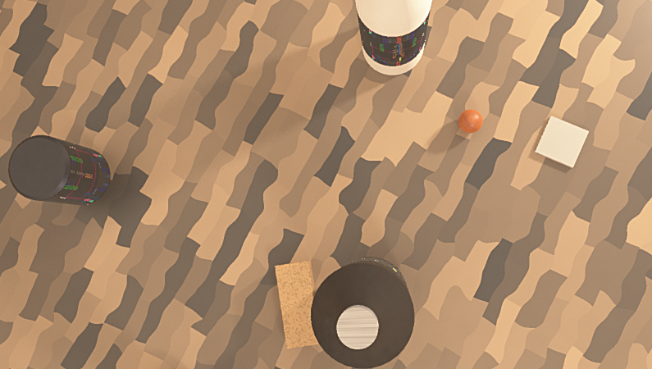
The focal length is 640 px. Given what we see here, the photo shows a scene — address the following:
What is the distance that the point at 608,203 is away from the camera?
2.471 feet

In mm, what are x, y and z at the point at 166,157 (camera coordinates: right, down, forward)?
(-202, -35, 813)

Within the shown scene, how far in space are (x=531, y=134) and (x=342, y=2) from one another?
0.934ft

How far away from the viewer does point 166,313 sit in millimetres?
795

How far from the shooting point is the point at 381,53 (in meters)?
0.710

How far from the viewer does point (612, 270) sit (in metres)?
0.746

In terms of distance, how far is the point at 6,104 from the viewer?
2.760ft

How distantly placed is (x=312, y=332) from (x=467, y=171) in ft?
0.876

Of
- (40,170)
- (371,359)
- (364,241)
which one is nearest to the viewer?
(371,359)

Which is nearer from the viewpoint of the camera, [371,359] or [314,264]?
[371,359]

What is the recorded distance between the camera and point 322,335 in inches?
20.74

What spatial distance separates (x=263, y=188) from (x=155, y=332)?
0.736 feet

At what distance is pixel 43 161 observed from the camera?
712mm

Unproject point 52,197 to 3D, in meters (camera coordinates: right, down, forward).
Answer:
(-0.306, 0.014, 0.713)

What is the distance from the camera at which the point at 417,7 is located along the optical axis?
0.598 metres

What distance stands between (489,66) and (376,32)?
20.2cm

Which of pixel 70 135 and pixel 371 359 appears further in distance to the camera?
pixel 70 135
